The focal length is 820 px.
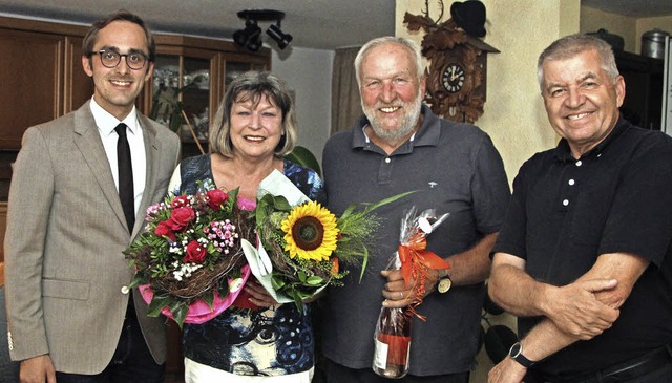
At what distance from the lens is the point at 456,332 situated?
8.68 ft

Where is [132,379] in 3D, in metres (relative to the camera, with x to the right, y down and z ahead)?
(-0.68, 0.63, 2.73)

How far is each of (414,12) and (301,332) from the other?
2974mm

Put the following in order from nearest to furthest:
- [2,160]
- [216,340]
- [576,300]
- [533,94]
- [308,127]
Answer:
[576,300], [216,340], [533,94], [2,160], [308,127]

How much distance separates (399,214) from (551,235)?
55cm

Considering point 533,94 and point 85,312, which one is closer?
point 85,312

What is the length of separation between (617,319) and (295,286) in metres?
0.88

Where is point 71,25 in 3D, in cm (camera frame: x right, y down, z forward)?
(-230, -144, 711)

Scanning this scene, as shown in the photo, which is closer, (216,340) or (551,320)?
(551,320)

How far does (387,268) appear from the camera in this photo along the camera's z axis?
8.49 ft

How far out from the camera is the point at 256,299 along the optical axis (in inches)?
95.7

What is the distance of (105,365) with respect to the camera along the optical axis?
261 cm

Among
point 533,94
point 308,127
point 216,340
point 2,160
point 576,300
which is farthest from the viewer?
point 308,127

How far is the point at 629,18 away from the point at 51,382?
595 cm

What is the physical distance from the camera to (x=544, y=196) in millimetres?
2258

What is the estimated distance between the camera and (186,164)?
8.96 ft

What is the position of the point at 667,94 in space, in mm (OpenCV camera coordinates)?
(2202, -642, 5422)

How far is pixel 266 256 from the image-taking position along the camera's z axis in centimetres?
226

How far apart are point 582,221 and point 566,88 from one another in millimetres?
361

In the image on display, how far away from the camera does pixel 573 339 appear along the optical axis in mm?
2092

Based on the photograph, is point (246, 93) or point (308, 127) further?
point (308, 127)

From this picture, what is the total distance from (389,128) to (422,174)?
0.63ft

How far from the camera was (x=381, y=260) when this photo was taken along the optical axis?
262 cm
